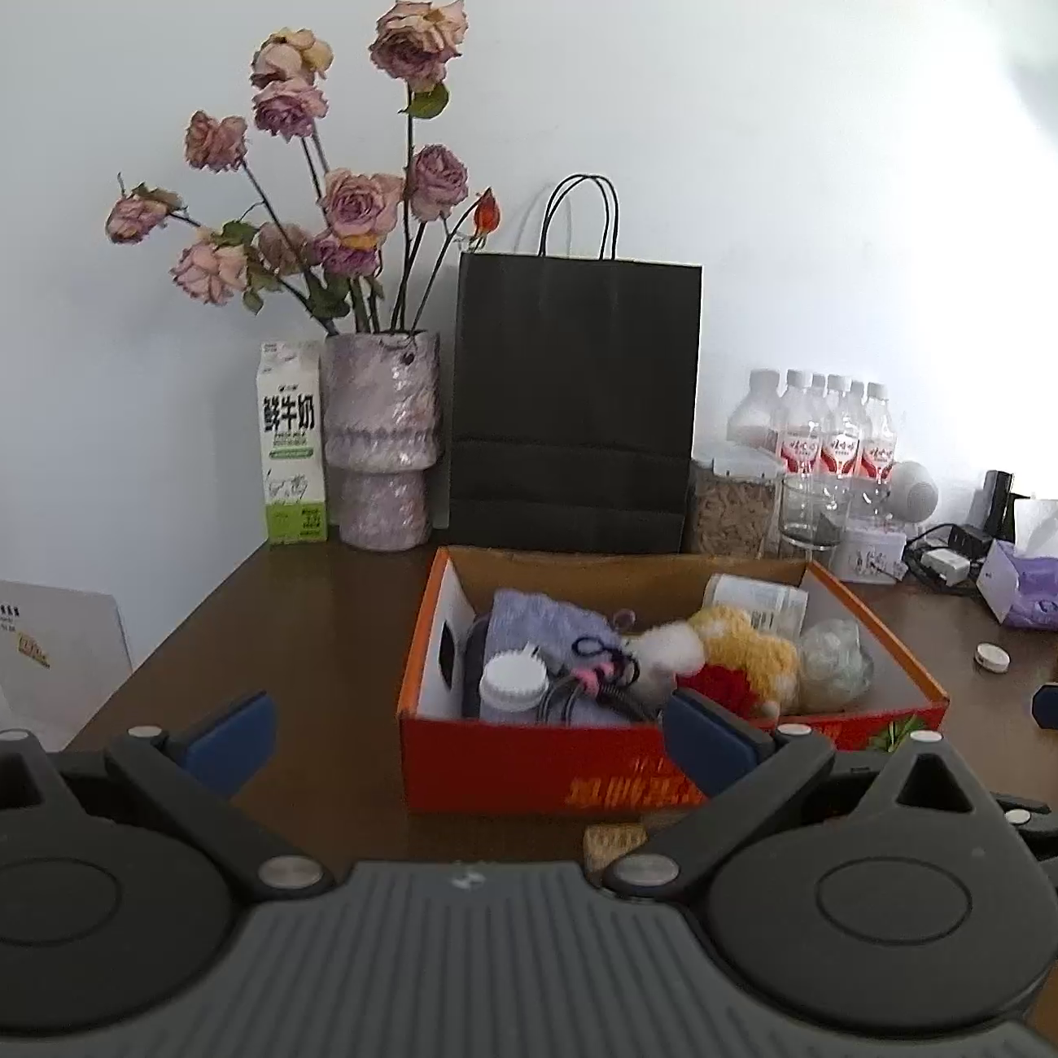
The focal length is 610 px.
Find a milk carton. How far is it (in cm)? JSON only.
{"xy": [287, 365], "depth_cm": 63.9}
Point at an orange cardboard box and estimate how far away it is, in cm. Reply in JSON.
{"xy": [459, 766], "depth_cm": 29.6}
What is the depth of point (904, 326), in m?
0.617
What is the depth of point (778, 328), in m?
0.647
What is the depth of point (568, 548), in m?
0.655
